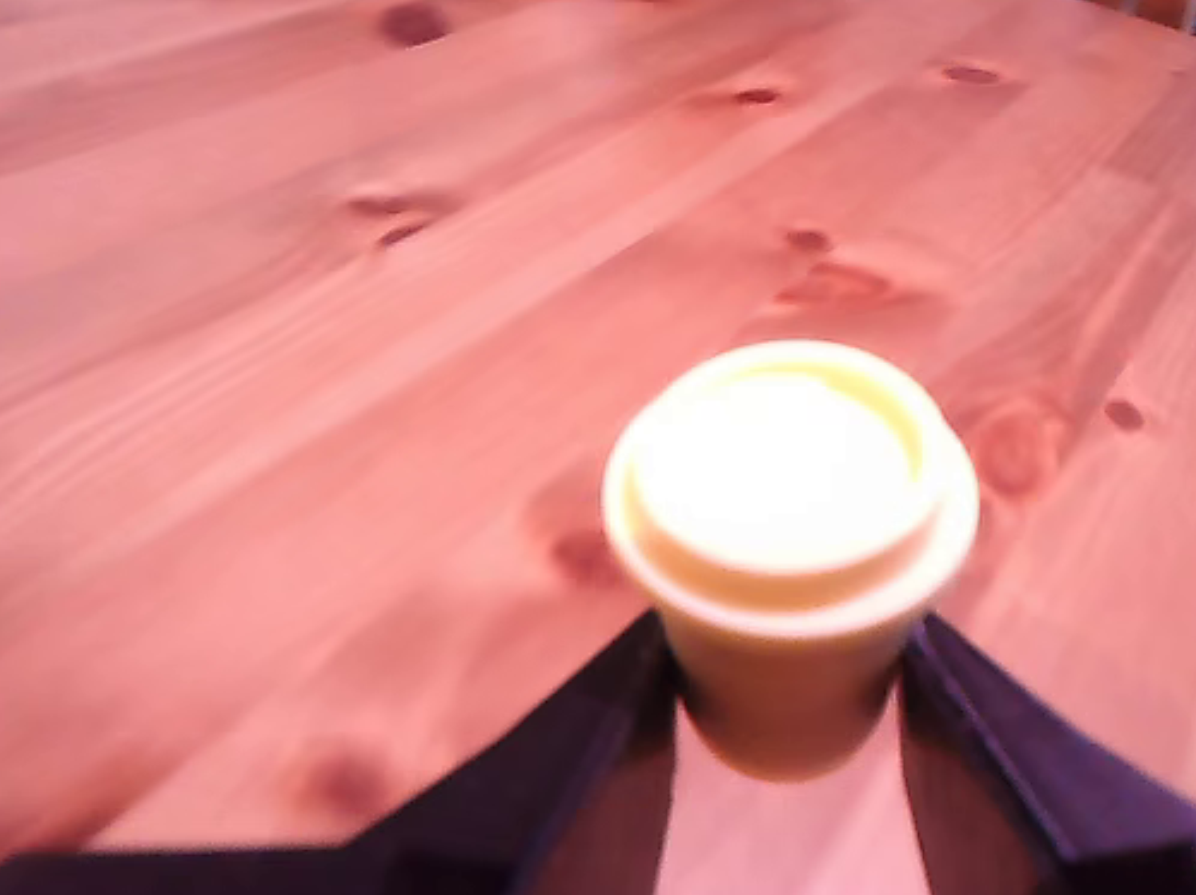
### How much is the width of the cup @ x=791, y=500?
I'd put it at 0.033 metres.

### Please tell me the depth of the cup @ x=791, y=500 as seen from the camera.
0.098 metres from the camera.

